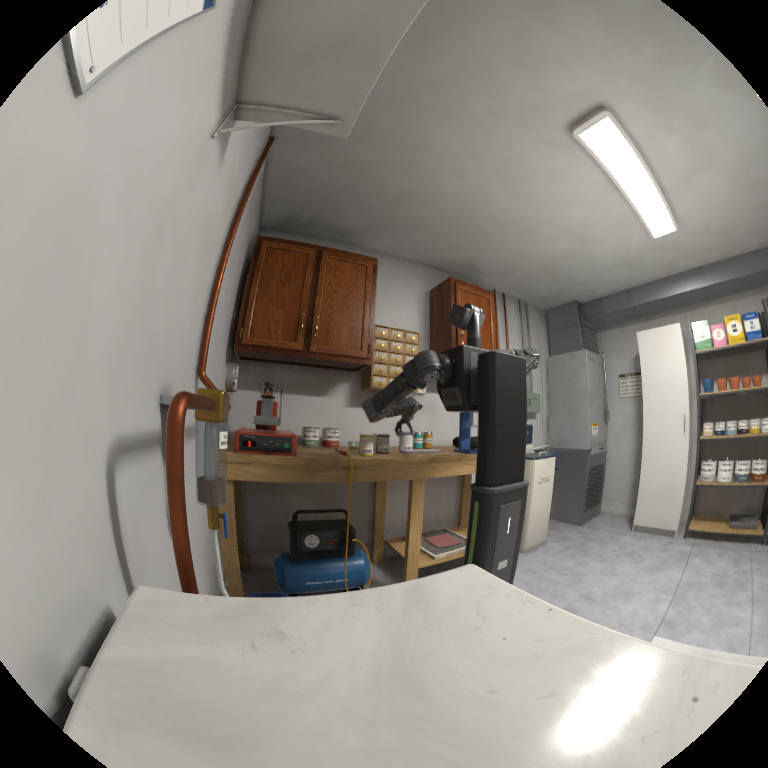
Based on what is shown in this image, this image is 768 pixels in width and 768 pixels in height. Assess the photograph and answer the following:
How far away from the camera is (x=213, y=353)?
1.090 m

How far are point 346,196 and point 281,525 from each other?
2.182 metres

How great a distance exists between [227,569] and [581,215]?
9.573 feet

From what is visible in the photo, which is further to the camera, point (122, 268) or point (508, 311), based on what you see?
point (508, 311)

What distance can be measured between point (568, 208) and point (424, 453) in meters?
1.855

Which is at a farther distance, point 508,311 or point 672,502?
point 508,311

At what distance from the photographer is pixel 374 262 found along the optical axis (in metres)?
1.805

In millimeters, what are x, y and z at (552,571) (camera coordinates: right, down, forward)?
(1207, 1343, 1481)

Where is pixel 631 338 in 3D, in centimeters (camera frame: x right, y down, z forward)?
(283.9, -52.2, 237.5)

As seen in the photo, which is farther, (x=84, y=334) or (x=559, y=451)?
(x=559, y=451)

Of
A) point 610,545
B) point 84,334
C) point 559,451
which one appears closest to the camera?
point 84,334

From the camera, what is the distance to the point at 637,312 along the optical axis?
7.002 ft

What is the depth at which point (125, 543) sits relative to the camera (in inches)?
11.20

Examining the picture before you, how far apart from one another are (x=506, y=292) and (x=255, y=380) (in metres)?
2.514

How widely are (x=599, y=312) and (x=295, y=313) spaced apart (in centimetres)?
301.3

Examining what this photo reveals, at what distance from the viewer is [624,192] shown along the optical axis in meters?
0.970

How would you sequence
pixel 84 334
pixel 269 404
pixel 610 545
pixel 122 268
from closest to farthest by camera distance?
pixel 84 334
pixel 122 268
pixel 269 404
pixel 610 545

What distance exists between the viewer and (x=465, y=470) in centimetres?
159.0

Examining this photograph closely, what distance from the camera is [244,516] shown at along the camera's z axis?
158.0 centimetres

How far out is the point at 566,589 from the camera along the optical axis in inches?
47.80

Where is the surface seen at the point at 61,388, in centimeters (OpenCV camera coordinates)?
(-36.2, 0.5, 17.0)

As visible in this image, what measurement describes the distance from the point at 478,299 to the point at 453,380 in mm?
1414

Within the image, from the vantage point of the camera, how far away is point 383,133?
3.348 feet
